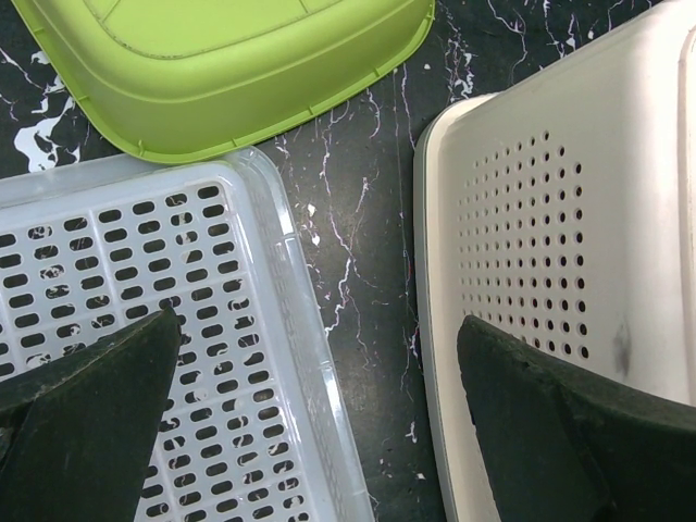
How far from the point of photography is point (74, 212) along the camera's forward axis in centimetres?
21.1

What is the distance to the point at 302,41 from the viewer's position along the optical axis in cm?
26.5

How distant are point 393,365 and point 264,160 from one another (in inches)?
7.02

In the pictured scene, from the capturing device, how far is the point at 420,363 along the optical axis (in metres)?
0.36

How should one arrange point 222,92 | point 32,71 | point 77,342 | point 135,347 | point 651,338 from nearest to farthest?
point 135,347 < point 651,338 < point 77,342 < point 222,92 < point 32,71

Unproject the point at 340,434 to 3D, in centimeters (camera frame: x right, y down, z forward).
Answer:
(-0.6, 12.6, 34.0)

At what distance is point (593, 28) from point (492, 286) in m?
0.28

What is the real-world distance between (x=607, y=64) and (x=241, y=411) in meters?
0.22

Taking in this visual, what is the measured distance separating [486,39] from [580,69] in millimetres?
190

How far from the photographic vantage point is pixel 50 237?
20.8cm

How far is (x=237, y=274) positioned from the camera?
9.00 inches

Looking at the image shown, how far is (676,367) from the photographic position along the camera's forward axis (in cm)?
18.1

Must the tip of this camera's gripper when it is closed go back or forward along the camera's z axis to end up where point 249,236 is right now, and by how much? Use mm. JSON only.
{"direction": "forward", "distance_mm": 83}

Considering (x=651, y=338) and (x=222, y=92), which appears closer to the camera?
(x=651, y=338)

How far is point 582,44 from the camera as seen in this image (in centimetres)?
40.6

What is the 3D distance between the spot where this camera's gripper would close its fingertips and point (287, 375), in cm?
9.7

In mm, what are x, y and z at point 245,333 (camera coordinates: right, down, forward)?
(-51, 36, 229)

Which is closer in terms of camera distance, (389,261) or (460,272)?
(460,272)

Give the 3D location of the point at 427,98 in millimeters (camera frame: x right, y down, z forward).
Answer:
(61, -126, 369)

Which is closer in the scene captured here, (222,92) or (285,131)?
(222,92)

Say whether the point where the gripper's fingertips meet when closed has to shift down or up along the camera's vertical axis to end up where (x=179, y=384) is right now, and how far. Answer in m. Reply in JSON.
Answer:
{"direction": "down", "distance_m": 0.039}

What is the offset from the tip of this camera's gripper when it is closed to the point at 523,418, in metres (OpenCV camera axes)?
(0.048, 0.013, -0.047)

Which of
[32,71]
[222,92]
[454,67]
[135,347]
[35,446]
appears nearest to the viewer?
[35,446]

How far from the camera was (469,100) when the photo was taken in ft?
1.14

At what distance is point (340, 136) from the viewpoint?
1.150ft

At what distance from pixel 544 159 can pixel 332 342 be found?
0.616 ft

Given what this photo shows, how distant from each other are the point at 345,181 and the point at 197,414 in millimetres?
198
